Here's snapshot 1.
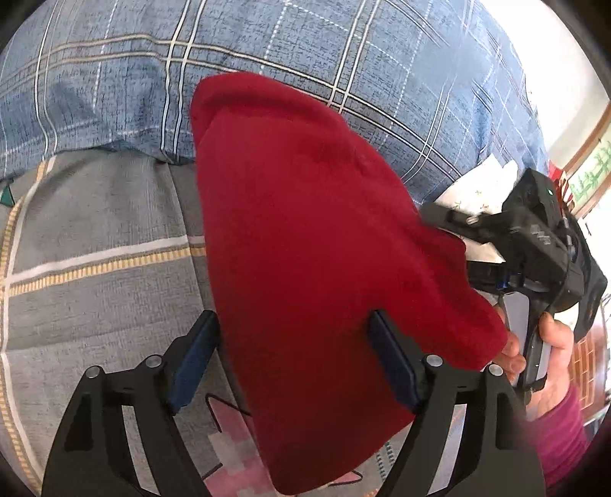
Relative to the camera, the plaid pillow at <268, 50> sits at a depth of 144 mm.
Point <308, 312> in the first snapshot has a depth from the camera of 103 mm.
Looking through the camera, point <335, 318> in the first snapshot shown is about 105 mm away.
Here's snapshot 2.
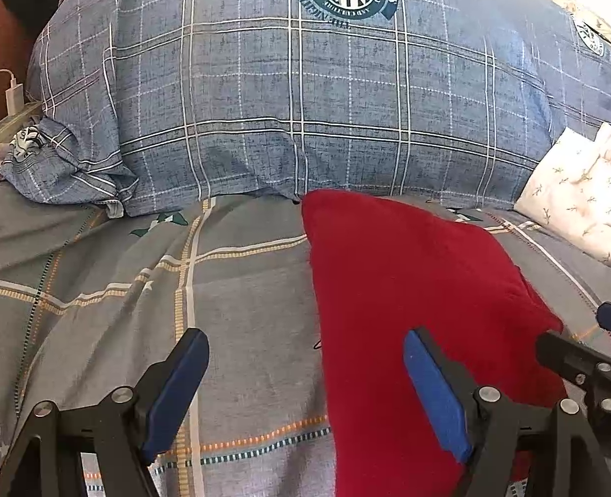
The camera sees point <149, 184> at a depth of 406 mm.
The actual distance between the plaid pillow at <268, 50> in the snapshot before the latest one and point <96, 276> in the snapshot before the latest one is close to 210 mm.
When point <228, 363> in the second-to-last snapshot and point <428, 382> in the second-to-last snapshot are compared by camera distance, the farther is point <228, 363> in the second-to-last snapshot.
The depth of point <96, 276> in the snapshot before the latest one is 103 mm.
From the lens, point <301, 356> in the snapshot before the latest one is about 98 mm away.
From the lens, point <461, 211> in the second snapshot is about 434 mm away.
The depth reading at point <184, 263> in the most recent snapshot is 302 mm.
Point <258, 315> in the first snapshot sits 104 mm from the camera.
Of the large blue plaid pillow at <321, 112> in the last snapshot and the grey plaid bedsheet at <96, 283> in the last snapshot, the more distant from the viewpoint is the large blue plaid pillow.
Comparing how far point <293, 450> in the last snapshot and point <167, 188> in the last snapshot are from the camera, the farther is point <167, 188> in the last snapshot.
